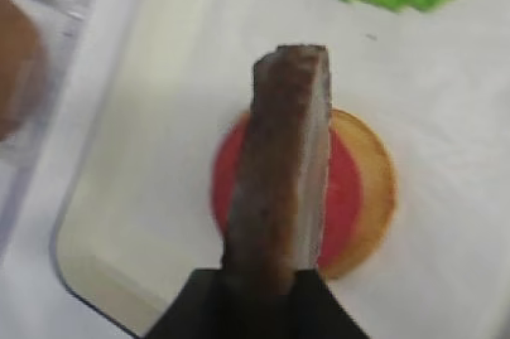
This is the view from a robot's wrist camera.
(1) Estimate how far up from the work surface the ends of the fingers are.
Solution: Approx. 20 centimetres.
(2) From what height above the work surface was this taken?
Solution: Approx. 31 centimetres.
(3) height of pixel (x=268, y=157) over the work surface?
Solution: Approx. 21 centimetres.
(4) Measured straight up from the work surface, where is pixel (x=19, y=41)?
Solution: Approx. 3 centimetres.
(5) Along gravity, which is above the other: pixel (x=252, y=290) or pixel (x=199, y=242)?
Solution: Pixel (x=252, y=290).
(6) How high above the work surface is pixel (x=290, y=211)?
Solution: Approx. 21 centimetres.
